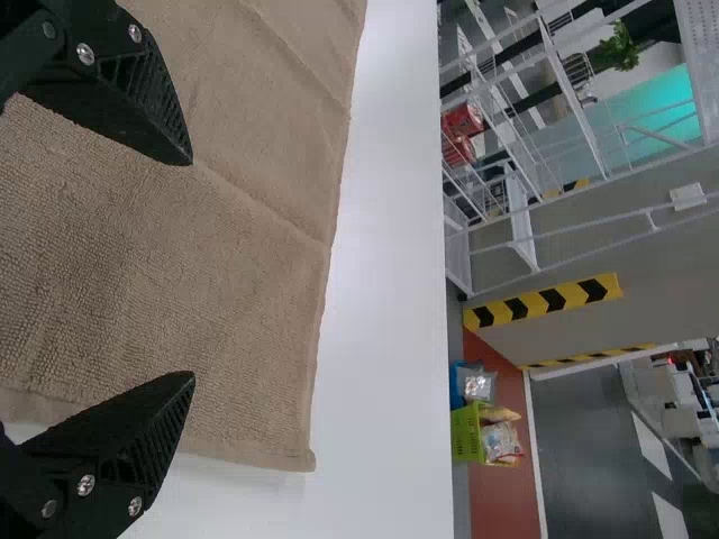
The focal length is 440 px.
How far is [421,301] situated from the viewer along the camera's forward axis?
51.6cm

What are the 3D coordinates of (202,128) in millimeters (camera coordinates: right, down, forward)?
(-121, -104, 329)

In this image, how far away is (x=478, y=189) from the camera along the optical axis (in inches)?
92.81

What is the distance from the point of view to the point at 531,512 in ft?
8.11

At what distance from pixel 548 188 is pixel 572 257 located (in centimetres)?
48.6

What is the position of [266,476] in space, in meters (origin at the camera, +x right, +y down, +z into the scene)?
(-0.064, 0.137, 0.287)

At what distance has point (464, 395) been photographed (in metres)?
2.09

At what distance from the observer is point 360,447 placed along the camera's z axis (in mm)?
363

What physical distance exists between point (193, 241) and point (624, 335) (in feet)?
8.67

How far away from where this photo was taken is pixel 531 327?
2.42 meters

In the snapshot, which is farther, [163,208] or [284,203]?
[284,203]

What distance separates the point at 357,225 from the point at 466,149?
1545mm

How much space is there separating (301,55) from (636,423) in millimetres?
6714

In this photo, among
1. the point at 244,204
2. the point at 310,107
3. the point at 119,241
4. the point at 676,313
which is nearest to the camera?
the point at 119,241

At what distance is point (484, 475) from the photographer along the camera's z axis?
2.17 m

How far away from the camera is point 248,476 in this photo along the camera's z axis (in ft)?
0.91

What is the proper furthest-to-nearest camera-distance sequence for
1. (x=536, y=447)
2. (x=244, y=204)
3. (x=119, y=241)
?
(x=536, y=447) → (x=244, y=204) → (x=119, y=241)

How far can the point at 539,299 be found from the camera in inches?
88.76

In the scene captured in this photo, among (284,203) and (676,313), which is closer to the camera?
(284,203)

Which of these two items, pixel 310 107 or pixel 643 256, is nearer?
pixel 310 107

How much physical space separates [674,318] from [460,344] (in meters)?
1.07

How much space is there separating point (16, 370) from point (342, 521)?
23.6 centimetres

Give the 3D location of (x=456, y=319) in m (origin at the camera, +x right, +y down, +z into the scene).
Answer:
(0.504, 0.289, 2.429)
